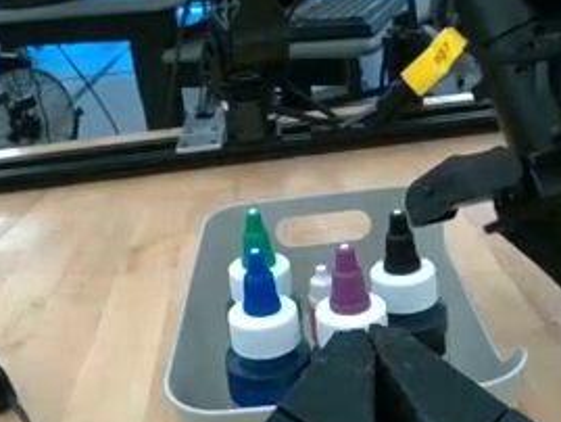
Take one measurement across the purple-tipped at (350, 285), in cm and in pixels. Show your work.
True size ~ 2.6 cm
Endpoints: (350, 245), (350, 314)
Size in pixels = 314 - 245 = 69 px
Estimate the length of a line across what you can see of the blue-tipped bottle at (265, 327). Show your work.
True size ~ 2.7 cm
Endpoints: (230, 327), (299, 327)
Size in pixels = 299 - 230 = 69 px
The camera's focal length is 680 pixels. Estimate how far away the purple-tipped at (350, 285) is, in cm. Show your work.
Depth = focal length * true size / size in pixels = 680 * 2.6 / 69 = 25.6 cm
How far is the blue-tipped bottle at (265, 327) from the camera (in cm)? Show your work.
Depth = focal length * true size / size in pixels = 680 * 2.7 / 69 = 26.6 cm
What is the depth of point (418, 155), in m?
0.710
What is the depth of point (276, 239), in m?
0.421
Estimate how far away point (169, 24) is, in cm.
107.2
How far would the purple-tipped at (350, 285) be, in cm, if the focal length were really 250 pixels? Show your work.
Depth = focal length * true size / size in pixels = 250 * 2.6 / 69 = 9.4 cm
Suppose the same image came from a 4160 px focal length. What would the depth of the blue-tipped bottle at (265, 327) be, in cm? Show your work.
Depth = focal length * true size / size in pixels = 4160 * 2.7 / 69 = 162.8 cm
